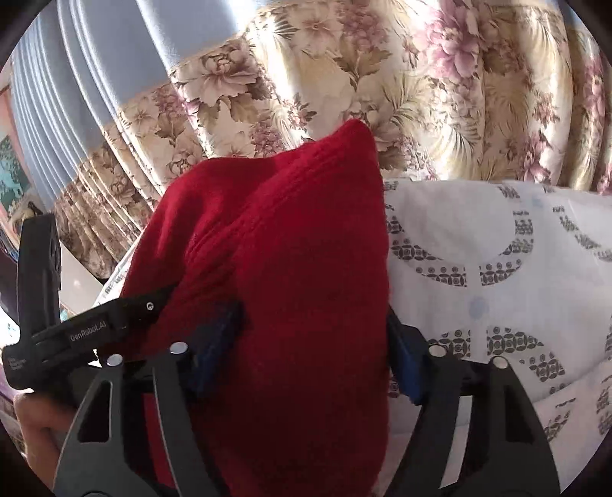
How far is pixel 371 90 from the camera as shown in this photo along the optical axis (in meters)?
0.33

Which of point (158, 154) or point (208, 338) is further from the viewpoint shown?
point (158, 154)

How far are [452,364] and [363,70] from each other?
0.41 metres

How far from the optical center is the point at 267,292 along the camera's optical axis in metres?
0.10

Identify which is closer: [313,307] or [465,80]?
[313,307]

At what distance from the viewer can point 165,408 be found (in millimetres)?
46

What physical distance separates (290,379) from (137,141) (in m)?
0.62

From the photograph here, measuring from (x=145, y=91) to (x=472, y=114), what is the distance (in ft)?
2.18

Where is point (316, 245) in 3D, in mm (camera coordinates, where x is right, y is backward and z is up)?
(5, -106, 0)

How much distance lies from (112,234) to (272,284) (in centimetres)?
156.6

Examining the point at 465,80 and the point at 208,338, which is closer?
the point at 208,338

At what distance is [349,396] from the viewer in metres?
0.08

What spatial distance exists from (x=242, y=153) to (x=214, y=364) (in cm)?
49.3

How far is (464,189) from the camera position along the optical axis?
193 millimetres

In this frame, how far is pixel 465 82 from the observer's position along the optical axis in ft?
0.65

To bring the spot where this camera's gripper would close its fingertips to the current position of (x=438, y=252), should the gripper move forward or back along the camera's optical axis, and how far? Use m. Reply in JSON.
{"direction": "forward", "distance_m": 0.033}

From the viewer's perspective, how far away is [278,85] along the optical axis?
30.5 cm

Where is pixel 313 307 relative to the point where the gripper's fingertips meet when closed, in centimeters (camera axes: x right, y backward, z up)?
(0.2, 3.3, 1.0)

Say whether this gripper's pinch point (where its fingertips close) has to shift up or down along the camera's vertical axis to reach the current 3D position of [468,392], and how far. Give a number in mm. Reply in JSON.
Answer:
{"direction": "down", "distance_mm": 18}

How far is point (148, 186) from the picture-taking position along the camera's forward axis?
0.61m

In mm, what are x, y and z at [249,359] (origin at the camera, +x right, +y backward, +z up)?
(-24, -90, -49)

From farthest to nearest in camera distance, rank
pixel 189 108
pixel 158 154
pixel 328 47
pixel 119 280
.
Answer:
1. pixel 158 154
2. pixel 189 108
3. pixel 119 280
4. pixel 328 47

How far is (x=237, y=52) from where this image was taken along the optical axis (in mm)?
343

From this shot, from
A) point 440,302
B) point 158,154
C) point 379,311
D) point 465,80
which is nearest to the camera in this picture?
point 379,311

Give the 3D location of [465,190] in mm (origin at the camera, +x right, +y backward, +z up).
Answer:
(158, -191, 53)

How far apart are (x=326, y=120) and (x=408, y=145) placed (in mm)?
164

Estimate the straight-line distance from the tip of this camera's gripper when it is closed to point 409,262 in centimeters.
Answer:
8.8
